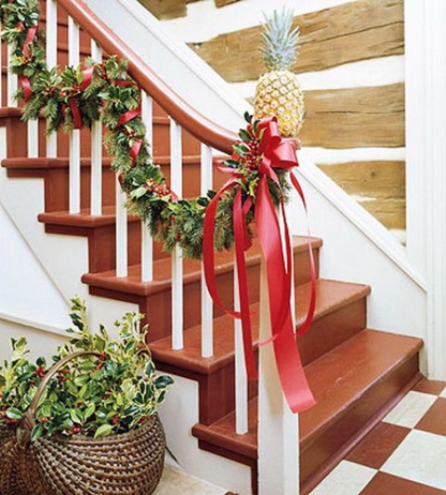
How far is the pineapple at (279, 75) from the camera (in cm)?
153.6
